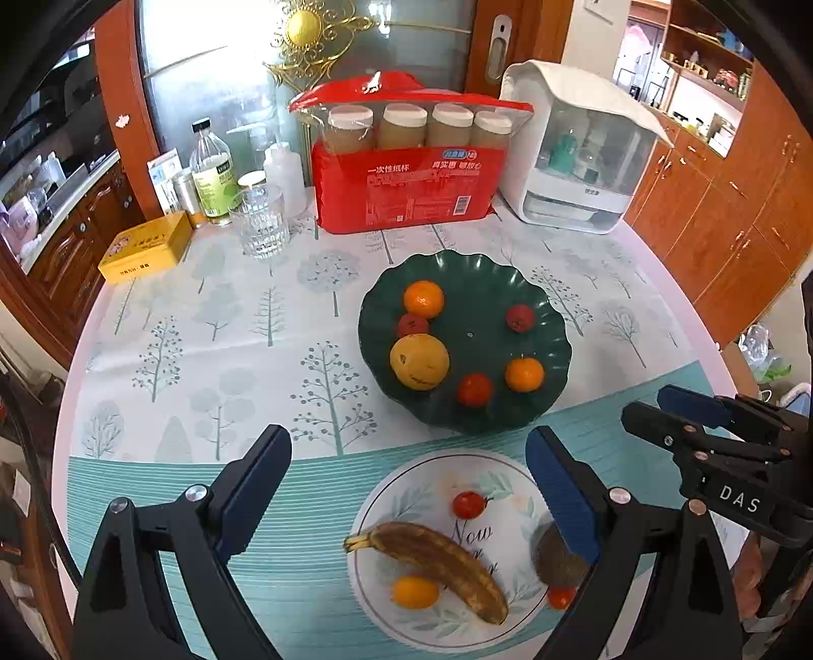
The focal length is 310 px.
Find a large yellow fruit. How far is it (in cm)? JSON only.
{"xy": [419, 362], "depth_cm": 27.8}
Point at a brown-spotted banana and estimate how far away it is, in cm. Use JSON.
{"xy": [437, 564], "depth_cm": 19.8}
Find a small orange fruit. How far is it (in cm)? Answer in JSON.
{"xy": [415, 592], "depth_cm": 18.8}
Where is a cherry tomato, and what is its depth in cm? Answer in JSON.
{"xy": [469, 504], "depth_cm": 23.5}
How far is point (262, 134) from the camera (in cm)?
39.2
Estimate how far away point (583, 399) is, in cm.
32.0
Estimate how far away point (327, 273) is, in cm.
39.9
